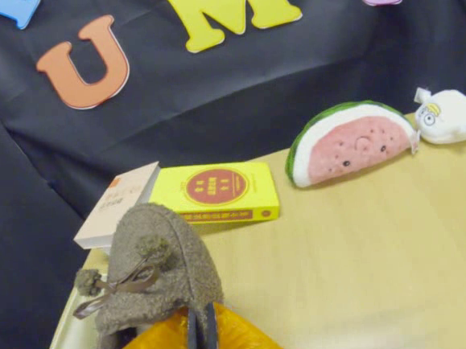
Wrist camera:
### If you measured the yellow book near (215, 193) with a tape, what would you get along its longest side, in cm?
I'd say 26.8 cm.

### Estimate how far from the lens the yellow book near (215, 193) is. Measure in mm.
About 542 mm.

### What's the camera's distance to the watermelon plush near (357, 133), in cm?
About 44.4 cm.

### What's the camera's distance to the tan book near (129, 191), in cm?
Approximately 64.5 cm.

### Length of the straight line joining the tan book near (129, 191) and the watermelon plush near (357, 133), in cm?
55.7 cm

